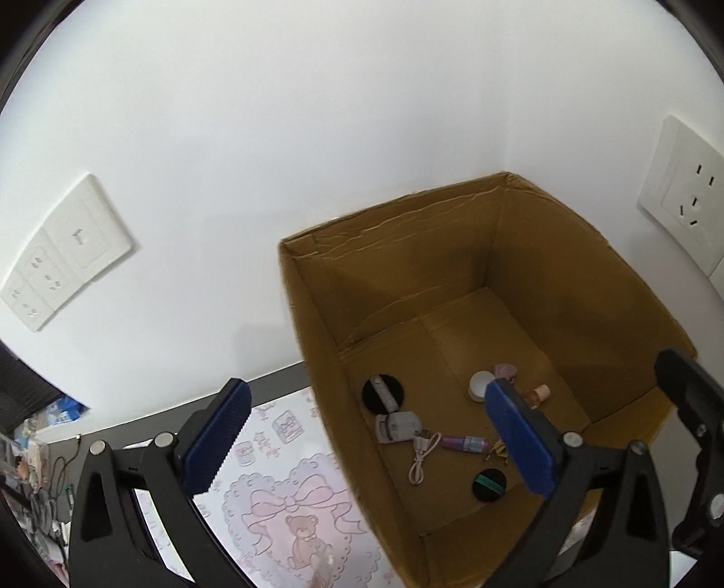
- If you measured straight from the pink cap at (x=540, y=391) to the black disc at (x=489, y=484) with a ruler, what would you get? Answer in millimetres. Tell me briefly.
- Approximately 131 mm.
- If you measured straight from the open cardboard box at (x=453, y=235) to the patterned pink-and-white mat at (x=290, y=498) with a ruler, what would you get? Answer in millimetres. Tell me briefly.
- Approximately 394 mm.
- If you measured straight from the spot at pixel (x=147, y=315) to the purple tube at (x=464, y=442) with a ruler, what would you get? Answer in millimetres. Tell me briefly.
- Approximately 388 mm.
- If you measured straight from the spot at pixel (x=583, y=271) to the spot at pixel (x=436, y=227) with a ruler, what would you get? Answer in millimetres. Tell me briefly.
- Approximately 172 mm.
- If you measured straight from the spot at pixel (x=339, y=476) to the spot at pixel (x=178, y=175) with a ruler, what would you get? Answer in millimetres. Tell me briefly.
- Approximately 366 mm.
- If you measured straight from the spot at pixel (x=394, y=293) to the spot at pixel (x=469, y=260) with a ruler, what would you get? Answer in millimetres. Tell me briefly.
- Approximately 115 mm.
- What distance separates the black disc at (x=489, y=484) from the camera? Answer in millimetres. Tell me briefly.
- About 240 mm from the camera.
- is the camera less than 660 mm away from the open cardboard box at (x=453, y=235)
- Yes.
